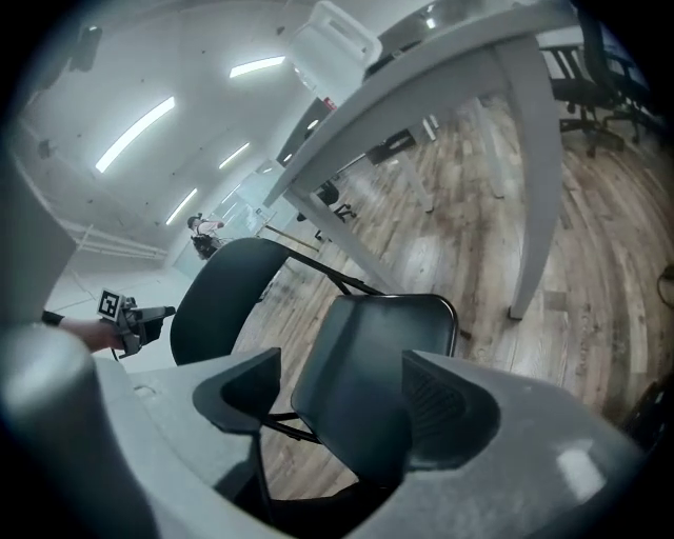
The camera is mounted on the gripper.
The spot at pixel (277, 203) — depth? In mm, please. 5245mm
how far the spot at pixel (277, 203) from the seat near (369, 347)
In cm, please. 599.9cm
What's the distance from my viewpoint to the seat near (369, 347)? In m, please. 0.327m
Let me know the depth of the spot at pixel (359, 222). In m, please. 1.653m
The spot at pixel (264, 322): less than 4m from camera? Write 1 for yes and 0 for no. 1
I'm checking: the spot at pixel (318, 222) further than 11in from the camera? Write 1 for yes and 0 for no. 1
